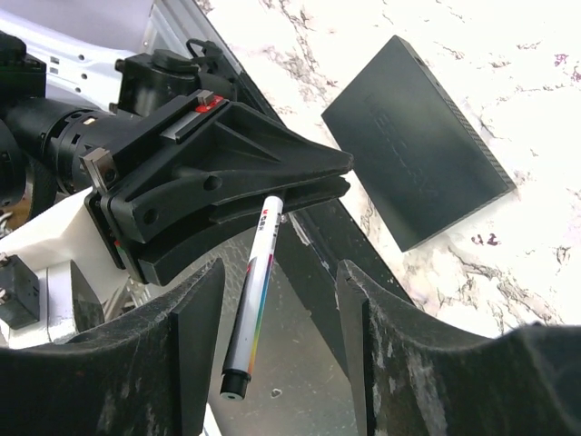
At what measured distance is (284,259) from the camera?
449 millimetres

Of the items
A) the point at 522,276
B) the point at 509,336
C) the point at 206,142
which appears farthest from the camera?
the point at 522,276

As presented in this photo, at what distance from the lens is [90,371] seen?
0.171ft

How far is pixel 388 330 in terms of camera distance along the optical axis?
7.7 centimetres

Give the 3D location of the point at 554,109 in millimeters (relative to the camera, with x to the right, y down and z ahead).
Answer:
(183, -78, 247)

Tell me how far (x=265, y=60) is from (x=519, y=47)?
0.282 metres

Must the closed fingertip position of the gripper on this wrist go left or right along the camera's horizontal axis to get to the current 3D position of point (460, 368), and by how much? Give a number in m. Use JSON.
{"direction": "right", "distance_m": 0.026}

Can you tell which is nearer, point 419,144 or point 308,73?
point 419,144

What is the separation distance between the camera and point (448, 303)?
12.30 inches

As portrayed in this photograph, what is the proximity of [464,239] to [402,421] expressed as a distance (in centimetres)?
26.6

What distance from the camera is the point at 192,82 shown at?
39.9 centimetres

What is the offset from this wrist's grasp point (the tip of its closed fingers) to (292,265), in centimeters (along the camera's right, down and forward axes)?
(0.5, 3.6, 29.0)

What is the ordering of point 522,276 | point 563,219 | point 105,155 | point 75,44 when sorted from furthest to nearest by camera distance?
point 75,44 → point 522,276 → point 563,219 → point 105,155

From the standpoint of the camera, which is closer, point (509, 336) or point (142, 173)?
point (509, 336)

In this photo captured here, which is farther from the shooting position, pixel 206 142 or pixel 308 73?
pixel 308 73

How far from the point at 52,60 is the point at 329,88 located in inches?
11.32

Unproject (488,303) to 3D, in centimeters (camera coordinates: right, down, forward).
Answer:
(16.0, 6.8, 28.9)

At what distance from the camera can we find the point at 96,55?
0.364 metres

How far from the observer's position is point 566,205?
0.248 meters

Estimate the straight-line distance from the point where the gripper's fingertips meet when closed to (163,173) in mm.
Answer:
72

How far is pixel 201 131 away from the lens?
188 mm

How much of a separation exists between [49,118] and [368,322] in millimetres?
213

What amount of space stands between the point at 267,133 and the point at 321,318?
0.267 m

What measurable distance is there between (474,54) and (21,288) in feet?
1.068

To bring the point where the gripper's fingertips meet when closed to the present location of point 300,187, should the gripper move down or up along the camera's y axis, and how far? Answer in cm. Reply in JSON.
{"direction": "up", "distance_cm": 3.8}

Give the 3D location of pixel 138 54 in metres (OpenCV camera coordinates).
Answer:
(-0.168, -0.180, 0.383)

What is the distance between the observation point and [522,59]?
0.257m
